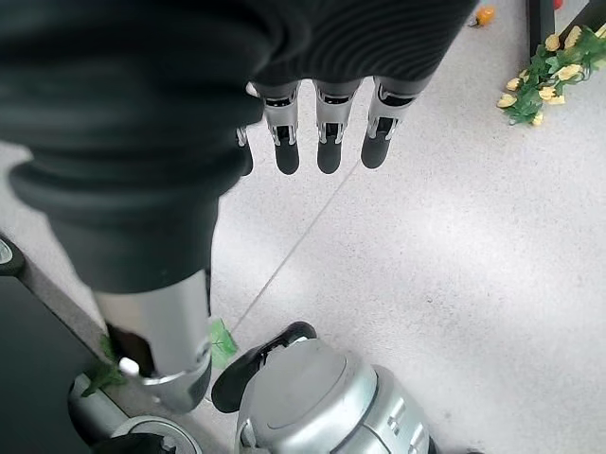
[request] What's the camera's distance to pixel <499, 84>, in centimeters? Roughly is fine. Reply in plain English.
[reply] Roughly 52 centimetres from the viewpoint.
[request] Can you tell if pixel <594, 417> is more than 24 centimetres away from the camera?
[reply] Yes
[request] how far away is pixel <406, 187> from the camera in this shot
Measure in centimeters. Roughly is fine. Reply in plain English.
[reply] Around 51 centimetres.
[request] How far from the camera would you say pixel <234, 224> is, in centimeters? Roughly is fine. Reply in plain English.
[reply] About 52 centimetres from the camera.
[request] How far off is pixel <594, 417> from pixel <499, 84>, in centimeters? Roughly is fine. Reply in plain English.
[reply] My estimate is 55 centimetres.
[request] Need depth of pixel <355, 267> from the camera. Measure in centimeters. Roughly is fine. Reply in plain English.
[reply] Approximately 49 centimetres.
